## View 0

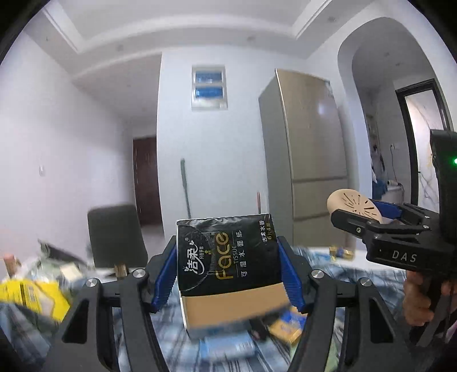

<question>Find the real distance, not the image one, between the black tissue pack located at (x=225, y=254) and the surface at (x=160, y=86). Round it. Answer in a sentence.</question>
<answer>It's about 175 cm.</answer>
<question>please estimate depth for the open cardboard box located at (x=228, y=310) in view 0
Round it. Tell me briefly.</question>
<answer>Estimated at 31 cm.</answer>
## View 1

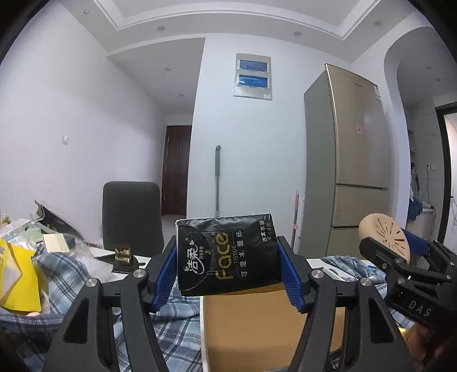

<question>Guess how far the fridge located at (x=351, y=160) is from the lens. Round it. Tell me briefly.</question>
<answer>Roughly 84 cm from the viewpoint.</answer>
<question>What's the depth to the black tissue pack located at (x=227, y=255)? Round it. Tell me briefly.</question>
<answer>Somewhere near 10 cm.</answer>
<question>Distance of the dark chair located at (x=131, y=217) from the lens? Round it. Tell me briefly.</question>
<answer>About 87 cm from the camera.</answer>
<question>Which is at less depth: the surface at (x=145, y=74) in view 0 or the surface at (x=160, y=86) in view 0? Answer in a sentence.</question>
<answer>The closer one is the surface at (x=160, y=86) in view 0.</answer>
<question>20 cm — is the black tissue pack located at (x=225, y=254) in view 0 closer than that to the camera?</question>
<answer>yes</answer>
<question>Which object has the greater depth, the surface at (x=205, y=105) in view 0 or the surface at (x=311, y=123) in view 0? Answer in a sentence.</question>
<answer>The surface at (x=205, y=105) in view 0 lies farther out.</answer>
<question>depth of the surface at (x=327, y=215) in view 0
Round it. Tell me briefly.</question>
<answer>Estimated at 112 cm.</answer>
